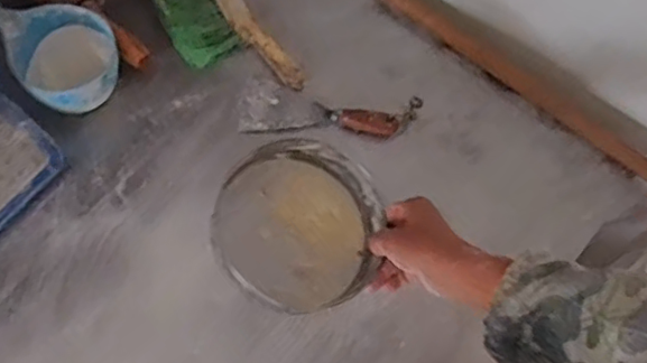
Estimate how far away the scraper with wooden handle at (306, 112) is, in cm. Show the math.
Edge pixels: (239, 104), (419, 111)
Physical span ~ 23.4 cm
Span in pixels = sqrt((419 - 239)**2 + (111 - 104)**2) = 180 px
Focal length ~ 660 px
Distance = focal length * physical span / span in pixels = 660 * 23.4 / 180 = 85.8 cm
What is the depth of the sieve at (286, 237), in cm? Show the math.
Edge pixels: (296, 137), (296, 314)
Physical span ~ 17.4 cm
Span in pixels = 314 - 137 = 177 px
Distance = focal length * physical span / span in pixels = 660 * 17.4 / 177 = 64.9 cm
